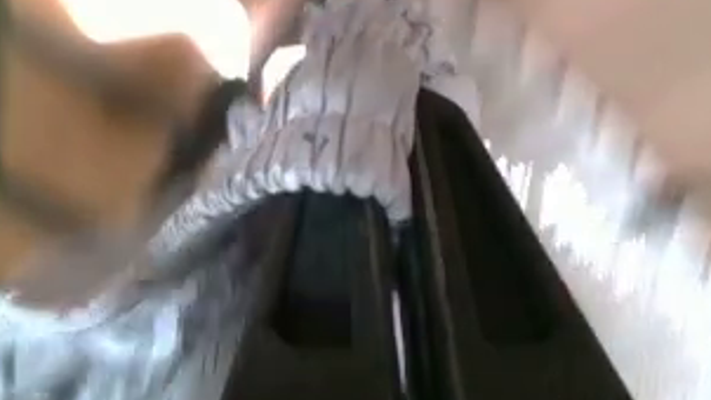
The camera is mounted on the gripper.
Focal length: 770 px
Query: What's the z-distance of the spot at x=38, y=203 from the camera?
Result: Roughly 745 mm
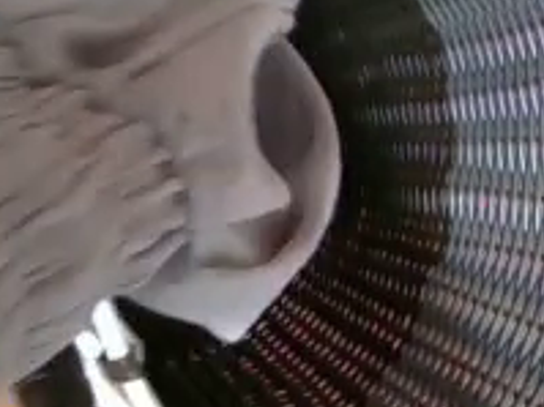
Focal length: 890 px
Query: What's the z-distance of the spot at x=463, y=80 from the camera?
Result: Roughly 574 mm
